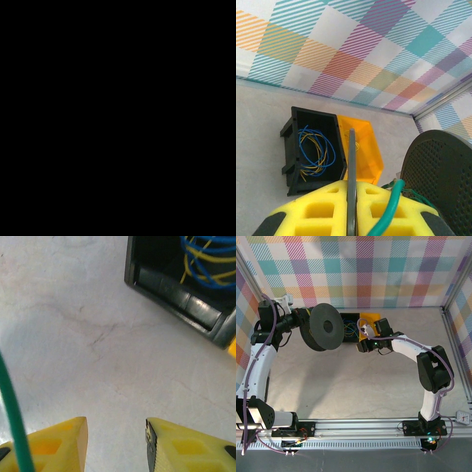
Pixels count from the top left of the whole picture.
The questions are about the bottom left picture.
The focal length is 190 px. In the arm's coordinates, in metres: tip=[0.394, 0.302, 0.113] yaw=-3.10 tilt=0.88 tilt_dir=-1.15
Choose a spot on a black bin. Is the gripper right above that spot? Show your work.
Black bin: pixel (175, 290)
Spot straight below the gripper: (117, 427)
Offset right in the picture ≈ 0.030 m
Offset up in the picture ≈ 0.106 m
Picture right, in the arm's axes = (cos(yaw), sin(yaw)) = (cos(-3.10), sin(-3.10)) = (-0.999, -0.042)
Picture up, in the arm's axes = (-sin(yaw), cos(yaw)) = (0.042, -0.999)
Move = offset right * picture right + offset up * picture up = 0.030 * (-0.999, -0.042) + 0.106 * (0.042, -0.999) = (-0.026, -0.107) m
New position = tip + move = (0.394, 0.302) + (-0.026, -0.107) = (0.368, 0.195) m
Distance to move = sqrt((-0.026)^2 + (-0.107)^2) = 0.110 m
Lined up (within 0.02 m)? 0.110 >= 0.02, so no
